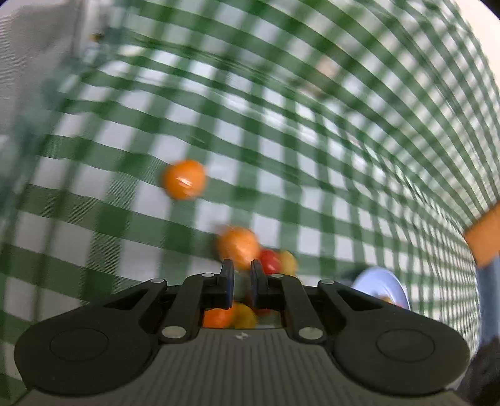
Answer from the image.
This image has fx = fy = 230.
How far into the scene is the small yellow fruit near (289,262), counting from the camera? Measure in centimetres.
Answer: About 22.6 centimetres
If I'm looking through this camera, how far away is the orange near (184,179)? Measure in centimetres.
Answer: About 19.2 centimetres
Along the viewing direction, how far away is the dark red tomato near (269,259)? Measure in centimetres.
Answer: About 20.9 centimetres
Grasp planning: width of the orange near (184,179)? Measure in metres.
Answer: About 0.039 metres
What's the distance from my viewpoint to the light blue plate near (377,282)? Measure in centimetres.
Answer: About 28.0 centimetres
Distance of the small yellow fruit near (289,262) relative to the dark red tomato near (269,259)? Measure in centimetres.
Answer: About 2.9 centimetres
